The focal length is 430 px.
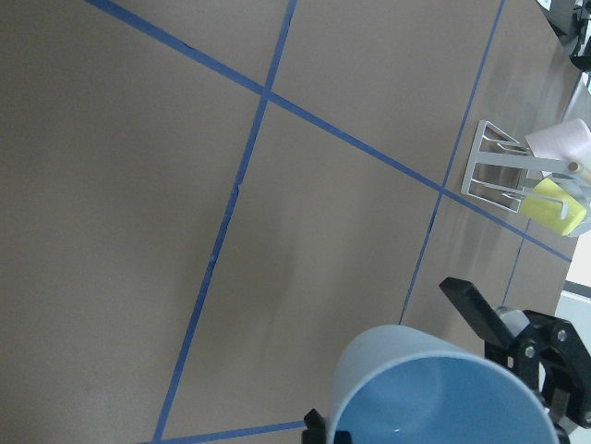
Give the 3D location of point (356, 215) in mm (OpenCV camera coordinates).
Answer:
(85, -12, 596)

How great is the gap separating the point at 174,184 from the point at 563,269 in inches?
48.09

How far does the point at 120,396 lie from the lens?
424 mm

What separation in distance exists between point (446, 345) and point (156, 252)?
0.966 ft

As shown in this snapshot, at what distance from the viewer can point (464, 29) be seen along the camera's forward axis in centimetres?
66.7

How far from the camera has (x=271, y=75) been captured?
458mm

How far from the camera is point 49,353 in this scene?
1.219 ft

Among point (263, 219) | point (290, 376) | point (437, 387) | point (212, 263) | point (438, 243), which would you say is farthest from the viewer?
point (438, 243)

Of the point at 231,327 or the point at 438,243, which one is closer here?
the point at 231,327

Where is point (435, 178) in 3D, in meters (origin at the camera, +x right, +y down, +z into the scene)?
(0.228, -0.076, 0.703)

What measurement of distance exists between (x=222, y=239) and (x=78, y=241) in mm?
142

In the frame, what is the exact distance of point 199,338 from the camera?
47.0 cm

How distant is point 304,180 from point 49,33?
29.2 cm

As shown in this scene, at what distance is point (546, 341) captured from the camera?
0.702 ft

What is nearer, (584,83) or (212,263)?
(212,263)

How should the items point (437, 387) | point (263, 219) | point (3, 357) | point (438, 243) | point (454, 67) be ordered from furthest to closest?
point (438, 243), point (454, 67), point (263, 219), point (3, 357), point (437, 387)

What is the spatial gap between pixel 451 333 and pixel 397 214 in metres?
0.344

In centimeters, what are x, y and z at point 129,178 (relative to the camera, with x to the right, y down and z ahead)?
(-14.9, -4.1, 38.5)

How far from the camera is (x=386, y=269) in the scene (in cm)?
66.9

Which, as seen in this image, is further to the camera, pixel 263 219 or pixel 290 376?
pixel 290 376

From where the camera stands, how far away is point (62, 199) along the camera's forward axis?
0.353 metres

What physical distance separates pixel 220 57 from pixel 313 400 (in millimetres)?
474

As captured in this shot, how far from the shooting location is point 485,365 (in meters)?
0.219
